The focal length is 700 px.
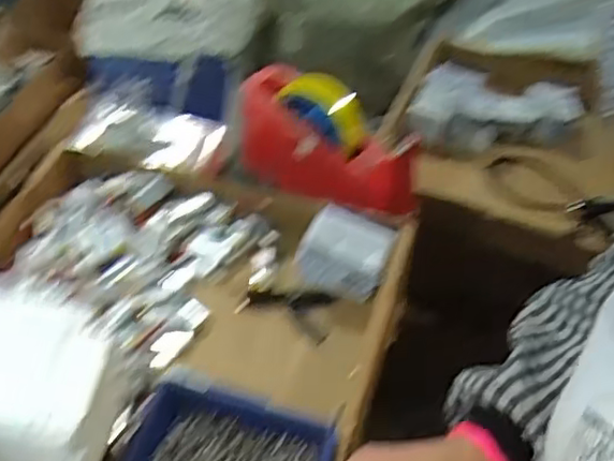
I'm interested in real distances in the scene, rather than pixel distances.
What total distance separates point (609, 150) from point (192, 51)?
0.872 m

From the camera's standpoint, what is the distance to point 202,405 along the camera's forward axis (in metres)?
0.534

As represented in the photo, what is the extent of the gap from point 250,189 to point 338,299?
0.141 meters

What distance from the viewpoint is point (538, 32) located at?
4.646 feet

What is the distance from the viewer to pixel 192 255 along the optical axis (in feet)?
2.207

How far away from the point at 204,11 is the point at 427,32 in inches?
19.82

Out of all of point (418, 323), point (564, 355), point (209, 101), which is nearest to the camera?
point (564, 355)

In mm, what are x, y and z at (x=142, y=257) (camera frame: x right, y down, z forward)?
(-154, 26, 649)

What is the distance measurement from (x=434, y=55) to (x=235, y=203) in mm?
546

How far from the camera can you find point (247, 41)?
1512mm

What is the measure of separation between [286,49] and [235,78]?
0.239 metres

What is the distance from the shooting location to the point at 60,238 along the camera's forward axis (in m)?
0.646

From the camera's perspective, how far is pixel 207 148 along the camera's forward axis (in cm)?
74.3

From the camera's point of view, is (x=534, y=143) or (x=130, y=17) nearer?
(x=534, y=143)

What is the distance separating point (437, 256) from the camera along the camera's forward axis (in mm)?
976

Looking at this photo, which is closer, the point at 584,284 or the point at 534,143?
the point at 584,284

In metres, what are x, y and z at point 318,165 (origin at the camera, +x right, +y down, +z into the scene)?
(0.011, -0.063, 0.679)

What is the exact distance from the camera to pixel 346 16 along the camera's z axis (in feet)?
4.766

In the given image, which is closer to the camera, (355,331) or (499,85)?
(355,331)

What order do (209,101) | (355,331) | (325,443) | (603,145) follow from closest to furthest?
1. (325,443)
2. (355,331)
3. (603,145)
4. (209,101)

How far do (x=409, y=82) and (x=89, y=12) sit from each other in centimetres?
77.5

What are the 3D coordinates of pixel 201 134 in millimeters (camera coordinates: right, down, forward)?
(-116, -106, 766)

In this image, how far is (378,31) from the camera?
156.6 centimetres
